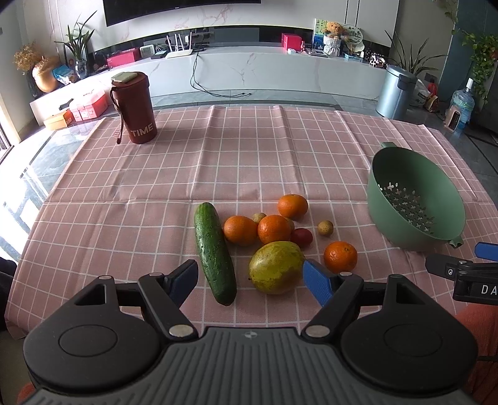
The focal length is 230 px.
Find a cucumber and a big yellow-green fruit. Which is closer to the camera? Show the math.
Cucumber: at (217, 263), depth ≈ 26.7 cm
Big yellow-green fruit: at (275, 267), depth ≈ 24.2 cm
Compare the depths: 24.2 < 26.7
Answer: big yellow-green fruit
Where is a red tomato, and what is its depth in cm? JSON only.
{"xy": [301, 236], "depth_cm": 30.8}
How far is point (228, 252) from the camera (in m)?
0.288
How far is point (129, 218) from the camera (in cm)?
34.7
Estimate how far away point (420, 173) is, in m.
0.352
